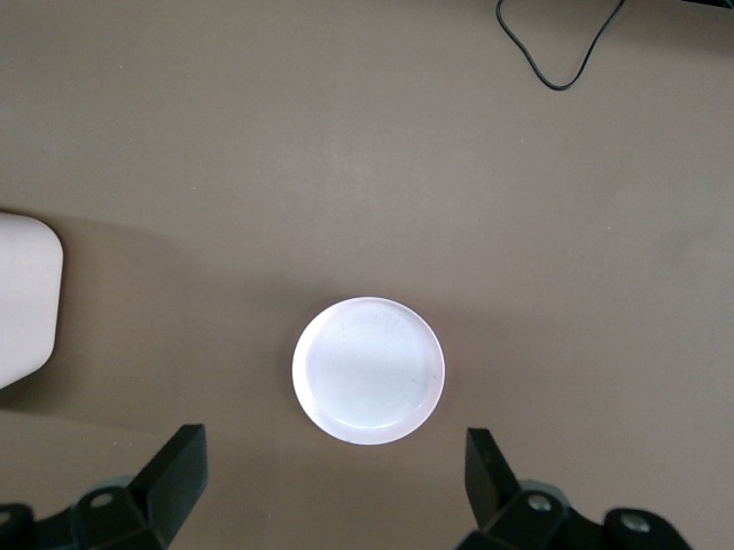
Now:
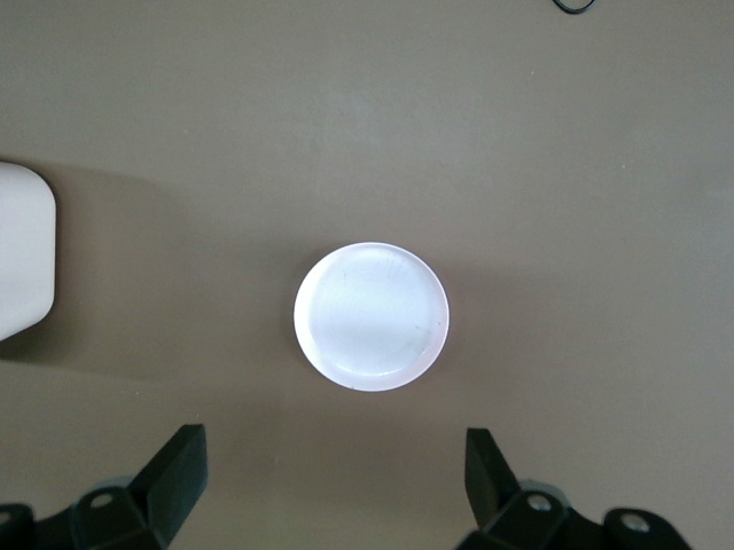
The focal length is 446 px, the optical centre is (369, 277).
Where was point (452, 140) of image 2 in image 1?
[447, 201]
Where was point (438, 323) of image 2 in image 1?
[434, 377]
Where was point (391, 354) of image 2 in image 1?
[387, 407]
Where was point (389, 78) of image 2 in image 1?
[388, 143]
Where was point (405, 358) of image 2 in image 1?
[401, 411]
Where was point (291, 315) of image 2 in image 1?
[289, 367]
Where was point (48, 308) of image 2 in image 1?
[48, 356]
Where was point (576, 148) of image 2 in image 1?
[564, 210]
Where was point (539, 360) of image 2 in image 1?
[533, 414]
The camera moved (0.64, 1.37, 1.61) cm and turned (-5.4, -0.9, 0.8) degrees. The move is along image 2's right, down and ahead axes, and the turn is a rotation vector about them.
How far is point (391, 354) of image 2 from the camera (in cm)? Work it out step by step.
Match in image 1: (387, 407)
Lens distortion: small
Without the rotation = (387, 407) rotated by (5.4, 0.9, -0.8) degrees = (395, 362)
Shift in y = 362 - 354 = 8 px, too small to triangulate
Depth ≈ 55.5 cm
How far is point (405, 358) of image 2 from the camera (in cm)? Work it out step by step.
Match in image 1: (401, 411)
Lens distortion: small
Without the rotation = (401, 411) rotated by (5.4, 0.9, -0.8) degrees = (409, 366)
Shift in y = 366 - 358 = 8 px, too small to triangulate
Depth ≈ 55.5 cm
